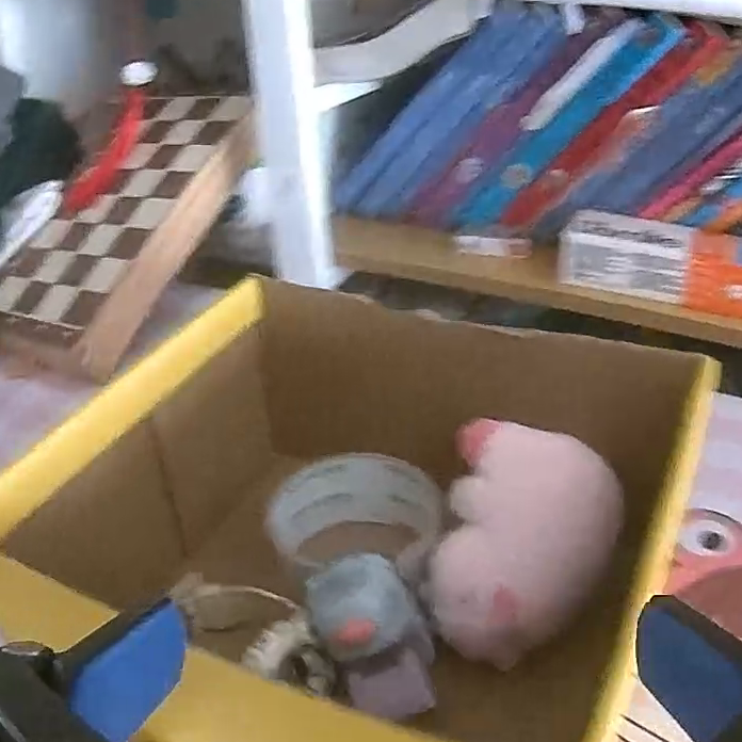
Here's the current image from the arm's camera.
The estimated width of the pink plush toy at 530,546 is 0.069 metres.
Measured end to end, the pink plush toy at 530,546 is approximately 0.106 metres.
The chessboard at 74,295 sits 0.549 metres from the camera.
